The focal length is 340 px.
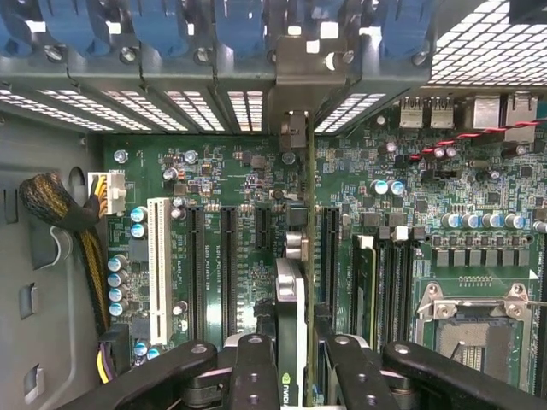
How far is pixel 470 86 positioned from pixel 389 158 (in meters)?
0.056

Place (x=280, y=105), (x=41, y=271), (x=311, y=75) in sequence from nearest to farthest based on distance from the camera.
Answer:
(x=311, y=75)
(x=280, y=105)
(x=41, y=271)

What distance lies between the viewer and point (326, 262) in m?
0.206

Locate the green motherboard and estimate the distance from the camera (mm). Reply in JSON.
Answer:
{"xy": [213, 180], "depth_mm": 203}

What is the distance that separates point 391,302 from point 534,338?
99mm

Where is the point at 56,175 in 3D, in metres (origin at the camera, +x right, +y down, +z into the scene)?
(-0.092, -0.014, 0.142)

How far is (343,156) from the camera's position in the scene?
0.205 meters

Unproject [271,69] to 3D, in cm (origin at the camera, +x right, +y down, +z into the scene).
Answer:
(0.0, -4.0, 9.5)

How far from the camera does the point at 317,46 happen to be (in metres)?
0.094

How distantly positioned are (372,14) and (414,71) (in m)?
0.020

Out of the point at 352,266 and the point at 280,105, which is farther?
the point at 352,266

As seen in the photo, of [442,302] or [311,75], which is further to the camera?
[442,302]

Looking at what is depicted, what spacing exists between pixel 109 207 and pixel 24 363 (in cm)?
8.0

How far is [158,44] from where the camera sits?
0.279 ft

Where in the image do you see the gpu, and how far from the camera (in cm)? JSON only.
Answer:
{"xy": [291, 295], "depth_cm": 13.8}

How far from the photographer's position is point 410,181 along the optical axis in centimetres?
20.7

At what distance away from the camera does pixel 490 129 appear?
0.529 ft

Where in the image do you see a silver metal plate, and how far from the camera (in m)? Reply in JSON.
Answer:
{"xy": [299, 76], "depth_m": 0.095}

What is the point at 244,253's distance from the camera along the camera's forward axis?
207mm

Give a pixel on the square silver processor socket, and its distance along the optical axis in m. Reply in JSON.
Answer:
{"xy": [479, 325], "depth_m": 0.213}

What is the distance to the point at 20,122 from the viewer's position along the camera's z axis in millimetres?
139
